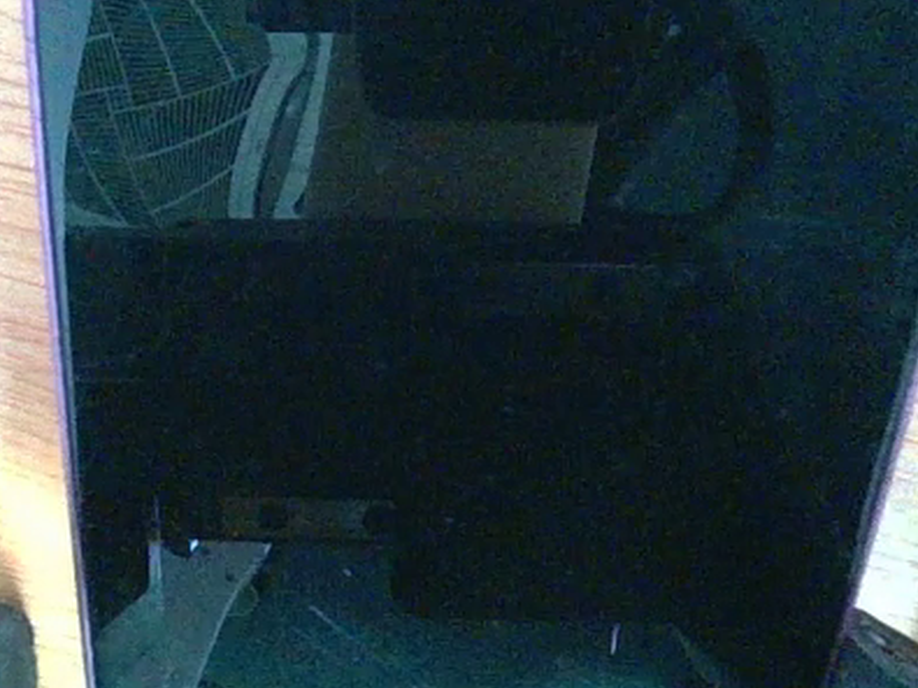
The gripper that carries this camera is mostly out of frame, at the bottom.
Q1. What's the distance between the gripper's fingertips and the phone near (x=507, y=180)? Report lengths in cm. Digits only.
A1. 5.2

